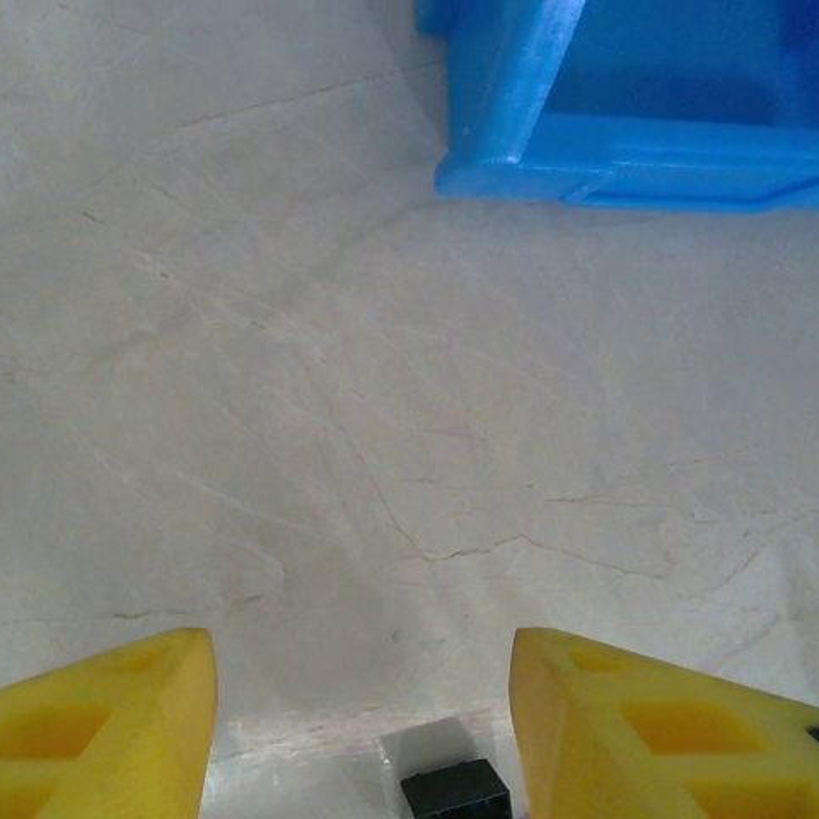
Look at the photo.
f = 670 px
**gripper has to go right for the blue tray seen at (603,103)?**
Yep.

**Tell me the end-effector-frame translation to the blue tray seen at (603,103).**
3.4 inches right, 2.7 inches up, 7.4 inches forward.

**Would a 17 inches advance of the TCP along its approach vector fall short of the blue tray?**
Nope.

